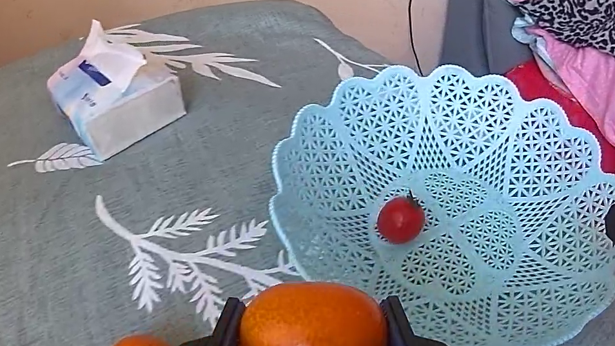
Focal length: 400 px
1. Someone mistakenly called the bigger of these two the smaller one. Which did they call smaller, the small red fruit at (400,221) or the tissue box at (114,95)?
The tissue box
2. Hauling the small red fruit at (400,221) over to the orange at (307,337), which side of the small red fruit at (400,221) is the leading side, left or right?
Left
3. If a lidar swept both from the same distance, which of the tissue box at (114,95) or the orange at (307,337) would it hit with fewer beams?
The orange
4. For an observer way out past the orange at (307,337) and the small red fruit at (400,221), facing the camera, which would be the background object, the small red fruit at (400,221) or the orange at (307,337)?
The orange
